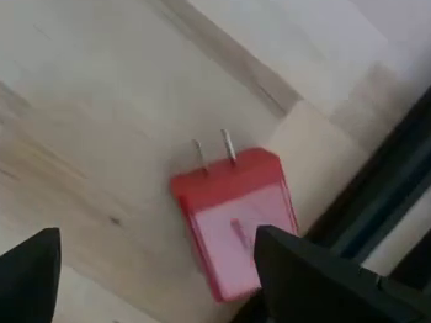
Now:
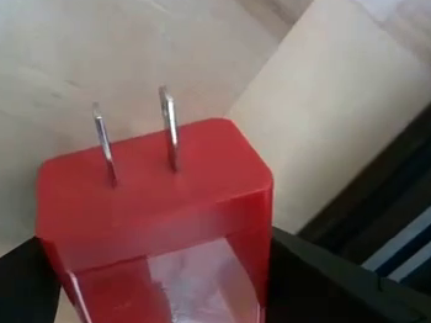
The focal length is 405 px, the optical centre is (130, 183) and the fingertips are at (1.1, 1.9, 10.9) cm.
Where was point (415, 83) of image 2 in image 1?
[353, 152]
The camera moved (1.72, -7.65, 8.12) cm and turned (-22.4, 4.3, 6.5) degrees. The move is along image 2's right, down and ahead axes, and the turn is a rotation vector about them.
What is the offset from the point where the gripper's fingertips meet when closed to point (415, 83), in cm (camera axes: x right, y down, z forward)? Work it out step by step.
In image 1: (353, 152)
Lens distortion: small
With the camera's turn undone = (353, 152) rotated by (22.4, -4.3, -6.5) degrees = (325, -43)
Disparity in y = -43 - 83 = -126 px
Pixels from centre = -43 - 183 = -226 px
Depth = (focal length × move down - pixels from centre × move ahead) / disparity = (405 × (-7.65) - (-226) × 8.12) / (-126) = (-3098.25 - (-1835.12)) / (-126) = -1263.13 / (-126) = 10.0 cm
Right of the camera ≈ 7.2 cm
Down from the camera ≈ -2.5 cm
Offset = (right, down, depth) - fingertips = (7.2, -2.5, 10.0) - (1.1, 1.9, 10.9) = (6.1, -4.4, -0.9) cm
Between the fingers? no
